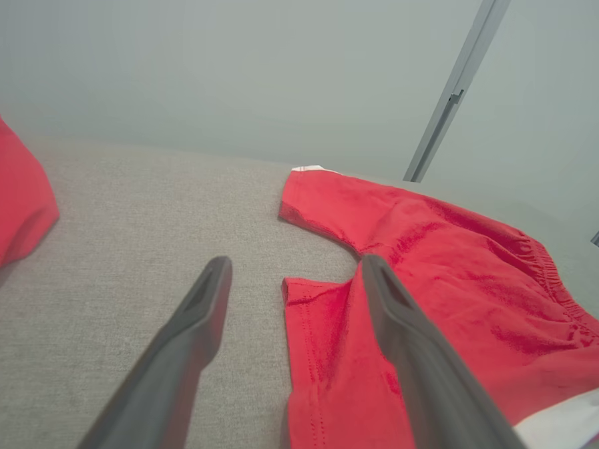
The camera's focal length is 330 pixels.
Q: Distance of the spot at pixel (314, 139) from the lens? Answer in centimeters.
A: The spot at pixel (314, 139) lies at roughly 78.4 centimeters from the camera.
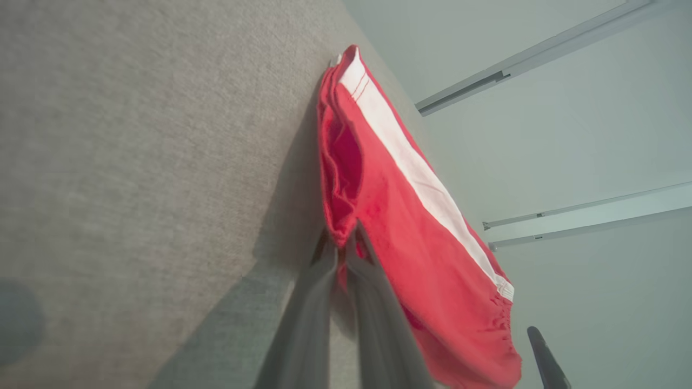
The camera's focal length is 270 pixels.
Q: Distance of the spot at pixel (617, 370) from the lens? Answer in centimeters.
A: The spot at pixel (617, 370) lies at roughly 82.5 centimeters from the camera.
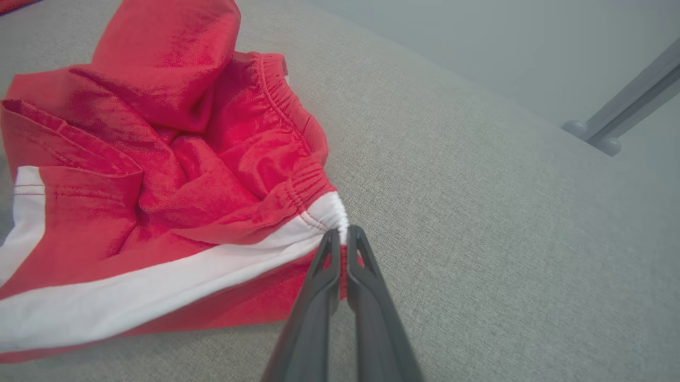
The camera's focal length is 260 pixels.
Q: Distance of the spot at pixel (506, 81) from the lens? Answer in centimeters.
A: The spot at pixel (506, 81) lies at roughly 50.7 centimeters from the camera.
